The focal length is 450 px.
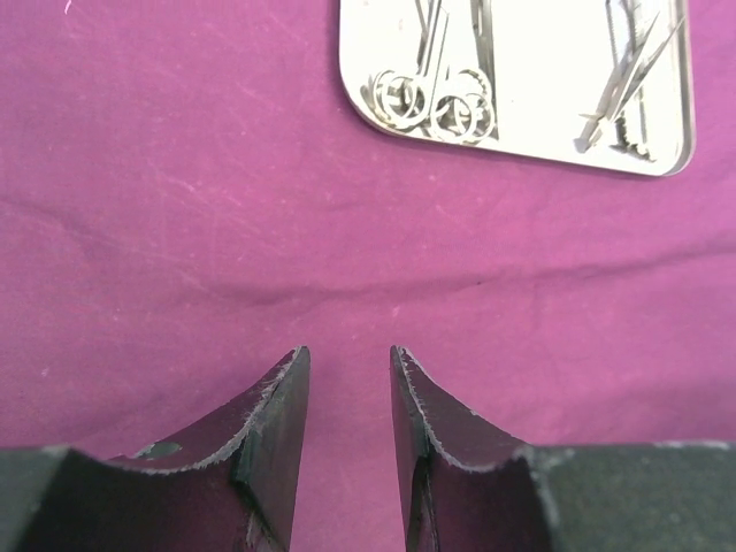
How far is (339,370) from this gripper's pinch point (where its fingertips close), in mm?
68

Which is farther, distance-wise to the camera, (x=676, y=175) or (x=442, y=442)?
(x=676, y=175)

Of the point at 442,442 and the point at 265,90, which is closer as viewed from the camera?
the point at 442,442

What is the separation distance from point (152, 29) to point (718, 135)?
0.372 metres

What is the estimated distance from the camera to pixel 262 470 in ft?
0.254

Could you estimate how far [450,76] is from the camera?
247mm

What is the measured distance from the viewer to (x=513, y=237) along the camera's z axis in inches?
9.91

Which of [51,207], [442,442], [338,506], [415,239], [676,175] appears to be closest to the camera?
[442,442]

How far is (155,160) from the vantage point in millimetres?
196

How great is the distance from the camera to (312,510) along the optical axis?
0.665 ft

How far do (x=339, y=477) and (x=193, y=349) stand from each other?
8.9cm

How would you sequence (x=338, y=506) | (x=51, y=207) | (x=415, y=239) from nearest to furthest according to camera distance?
(x=51, y=207)
(x=338, y=506)
(x=415, y=239)

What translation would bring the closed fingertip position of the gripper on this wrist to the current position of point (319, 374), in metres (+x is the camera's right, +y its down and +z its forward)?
(-0.018, 0.020, 0.061)

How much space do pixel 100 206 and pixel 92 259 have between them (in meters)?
0.023

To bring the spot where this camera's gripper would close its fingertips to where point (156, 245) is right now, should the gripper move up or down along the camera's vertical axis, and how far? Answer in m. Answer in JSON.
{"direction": "up", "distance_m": 0.039}

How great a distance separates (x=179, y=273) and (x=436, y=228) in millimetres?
127

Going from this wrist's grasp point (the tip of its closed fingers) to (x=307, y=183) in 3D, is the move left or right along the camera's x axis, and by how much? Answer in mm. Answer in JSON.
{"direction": "left", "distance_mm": 25}

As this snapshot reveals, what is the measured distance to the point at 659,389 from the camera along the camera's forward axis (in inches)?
10.94

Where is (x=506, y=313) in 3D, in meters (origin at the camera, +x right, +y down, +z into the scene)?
(0.072, 0.018, 0.246)

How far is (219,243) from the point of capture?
201mm

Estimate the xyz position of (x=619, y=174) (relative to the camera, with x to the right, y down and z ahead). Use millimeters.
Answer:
(156, -68, 284)

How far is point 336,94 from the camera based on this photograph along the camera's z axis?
0.227 meters

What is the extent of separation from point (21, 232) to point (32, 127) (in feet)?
0.145

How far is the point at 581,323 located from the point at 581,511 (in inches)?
10.05

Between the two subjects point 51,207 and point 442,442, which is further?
point 51,207

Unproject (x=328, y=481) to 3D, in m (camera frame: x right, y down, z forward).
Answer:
(-0.022, 0.093, 0.206)

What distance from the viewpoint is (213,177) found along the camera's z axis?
203mm
